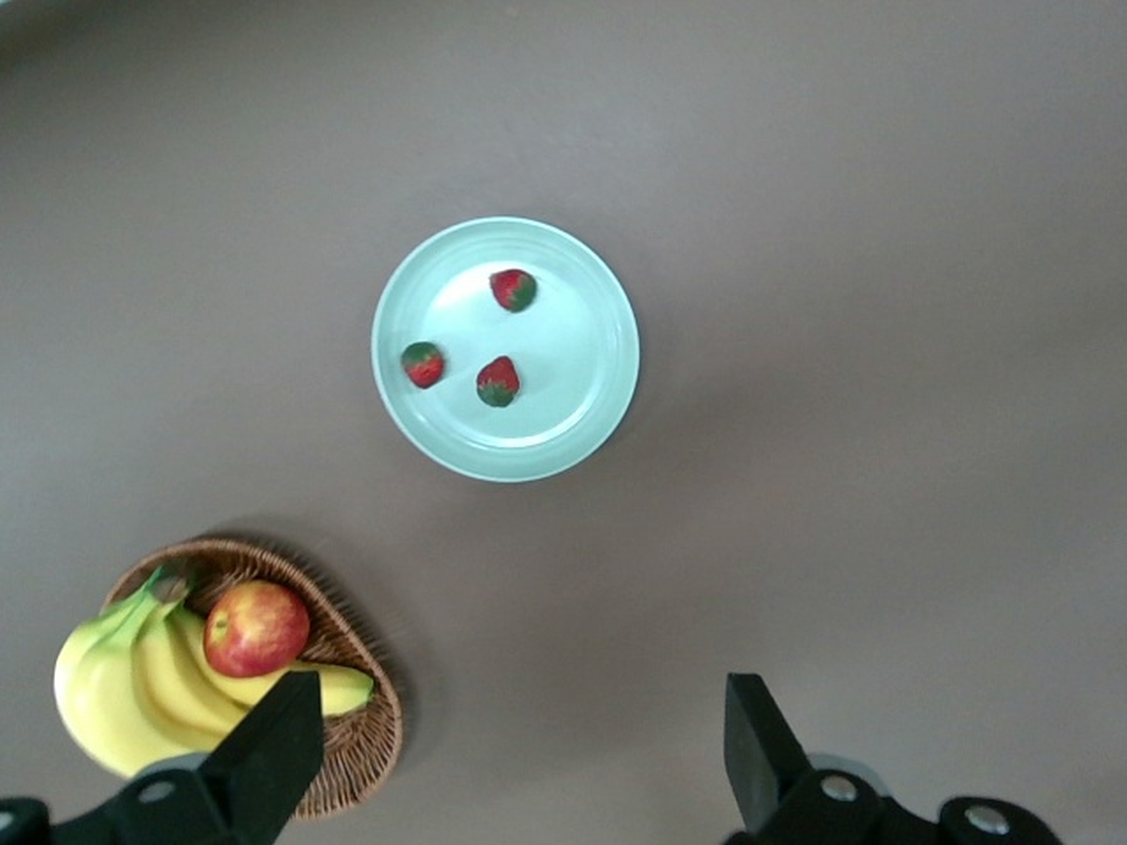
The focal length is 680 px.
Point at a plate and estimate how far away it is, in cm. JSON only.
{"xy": [573, 351], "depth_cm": 52.4}
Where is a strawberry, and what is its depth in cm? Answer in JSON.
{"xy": [499, 382], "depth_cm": 50.4}
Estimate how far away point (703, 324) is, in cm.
52.3
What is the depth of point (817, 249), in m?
0.509
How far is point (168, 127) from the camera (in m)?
0.492
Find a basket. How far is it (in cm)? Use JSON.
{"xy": [361, 738], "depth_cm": 60.3}
